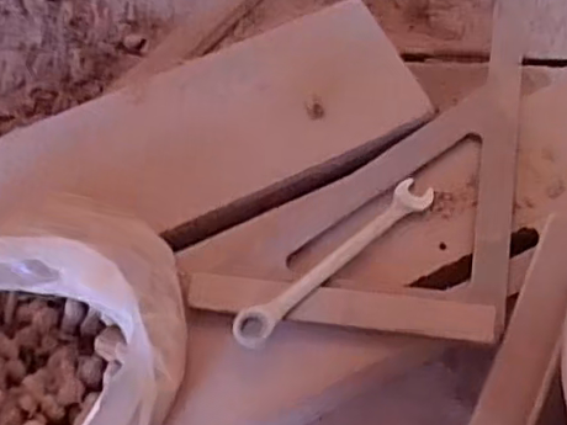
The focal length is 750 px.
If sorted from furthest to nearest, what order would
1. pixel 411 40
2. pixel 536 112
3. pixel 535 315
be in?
pixel 411 40
pixel 536 112
pixel 535 315

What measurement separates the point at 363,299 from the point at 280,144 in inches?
5.97

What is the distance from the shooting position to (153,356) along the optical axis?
1.628ft

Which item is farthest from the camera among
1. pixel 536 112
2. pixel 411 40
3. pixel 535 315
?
pixel 411 40

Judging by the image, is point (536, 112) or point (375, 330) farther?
point (536, 112)

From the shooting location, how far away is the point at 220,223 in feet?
1.965

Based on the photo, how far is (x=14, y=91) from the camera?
79.7 centimetres

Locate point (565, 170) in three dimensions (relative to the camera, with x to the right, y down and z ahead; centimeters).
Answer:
(22.5, -3.4, 57.9)

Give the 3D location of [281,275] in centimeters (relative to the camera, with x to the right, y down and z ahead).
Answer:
(0.0, 4.7, 56.8)

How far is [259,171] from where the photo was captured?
2.019 ft

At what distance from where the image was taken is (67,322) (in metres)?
0.568

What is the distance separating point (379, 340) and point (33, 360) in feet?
0.808

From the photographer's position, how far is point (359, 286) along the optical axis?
0.558 m

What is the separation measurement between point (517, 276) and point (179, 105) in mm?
312

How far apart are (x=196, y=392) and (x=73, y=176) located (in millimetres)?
208

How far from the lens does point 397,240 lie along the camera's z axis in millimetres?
573

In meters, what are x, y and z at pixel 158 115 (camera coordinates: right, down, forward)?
(-0.101, -0.080, 0.650)

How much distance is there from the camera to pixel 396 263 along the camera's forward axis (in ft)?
1.853

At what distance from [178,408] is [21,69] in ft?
1.430

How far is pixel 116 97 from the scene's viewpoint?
66.9 cm

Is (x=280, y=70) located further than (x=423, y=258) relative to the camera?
Yes

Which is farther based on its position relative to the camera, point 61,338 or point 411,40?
point 411,40

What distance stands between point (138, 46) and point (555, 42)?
42.3 cm
